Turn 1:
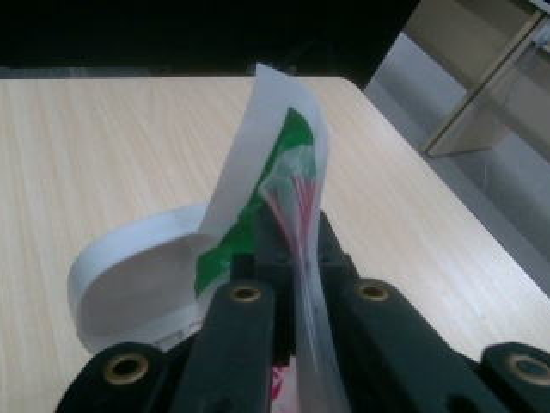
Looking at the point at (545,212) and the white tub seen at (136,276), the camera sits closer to the white tub seen at (136,276).
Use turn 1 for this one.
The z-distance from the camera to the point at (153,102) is 42 centimeters.
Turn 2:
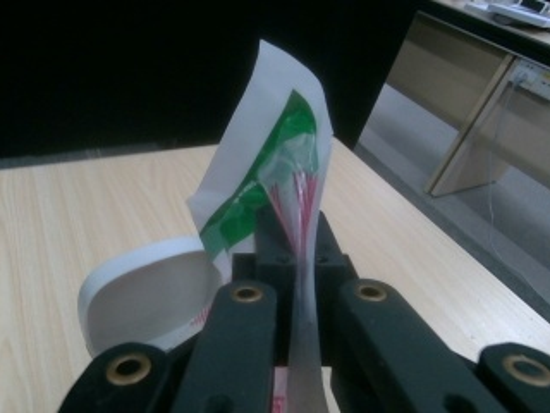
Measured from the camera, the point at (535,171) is 140 centimeters away.
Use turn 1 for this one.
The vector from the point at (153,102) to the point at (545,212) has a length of 184 centimeters.
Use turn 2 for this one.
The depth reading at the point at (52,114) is 75 centimeters.
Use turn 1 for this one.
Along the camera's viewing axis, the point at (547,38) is 125 centimeters out.
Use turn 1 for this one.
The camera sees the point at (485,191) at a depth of 165 centimeters.
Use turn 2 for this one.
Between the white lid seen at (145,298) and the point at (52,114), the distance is 73 centimeters.
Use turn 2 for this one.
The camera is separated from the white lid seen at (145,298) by 18 centimeters.
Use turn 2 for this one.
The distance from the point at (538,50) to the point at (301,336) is 150 centimeters.
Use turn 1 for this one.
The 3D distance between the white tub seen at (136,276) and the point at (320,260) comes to 7 centimeters.
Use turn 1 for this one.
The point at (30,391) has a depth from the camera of 22 centimeters.
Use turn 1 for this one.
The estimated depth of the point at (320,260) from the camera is 8 centimeters.
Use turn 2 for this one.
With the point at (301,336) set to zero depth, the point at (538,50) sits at 115 centimeters.
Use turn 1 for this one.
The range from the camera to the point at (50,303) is 25 centimeters.
